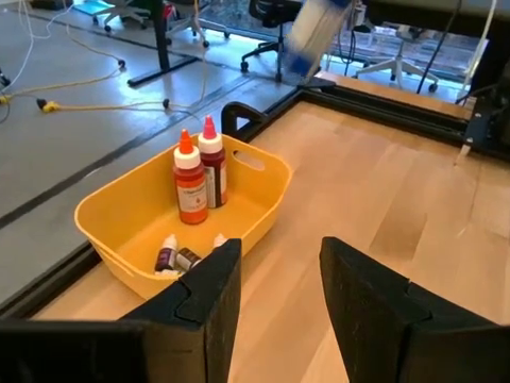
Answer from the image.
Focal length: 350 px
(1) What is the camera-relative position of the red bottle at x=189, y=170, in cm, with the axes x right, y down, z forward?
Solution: (-6.8, -2.6, 37.4)
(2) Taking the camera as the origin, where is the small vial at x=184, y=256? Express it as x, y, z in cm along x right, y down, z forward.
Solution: (-7.2, 6.6, 36.4)
